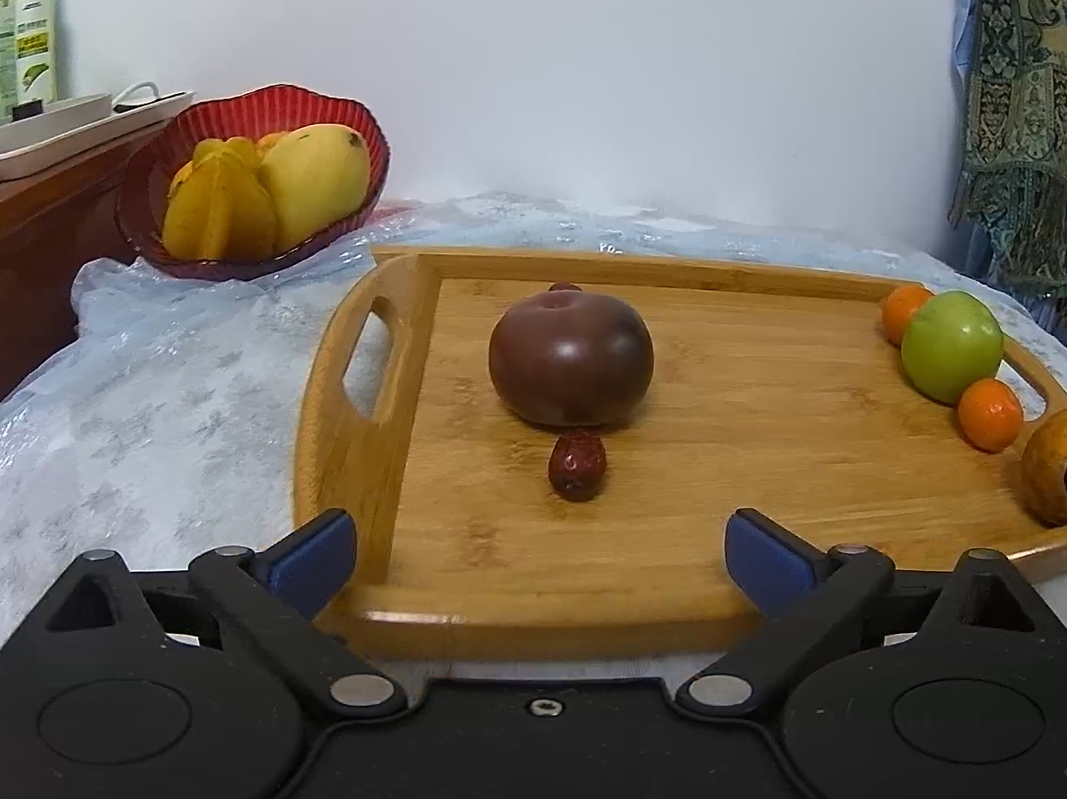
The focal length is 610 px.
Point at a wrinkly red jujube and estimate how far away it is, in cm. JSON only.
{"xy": [577, 465], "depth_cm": 20.4}
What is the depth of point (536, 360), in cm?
22.6
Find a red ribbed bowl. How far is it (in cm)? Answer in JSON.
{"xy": [156, 179], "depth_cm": 39.3}
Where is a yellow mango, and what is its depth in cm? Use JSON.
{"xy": [316, 179], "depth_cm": 36.9}
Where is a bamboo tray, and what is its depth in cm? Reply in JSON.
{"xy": [725, 437], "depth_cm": 24.8}
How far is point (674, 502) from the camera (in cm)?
21.4
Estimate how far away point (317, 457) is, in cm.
18.0
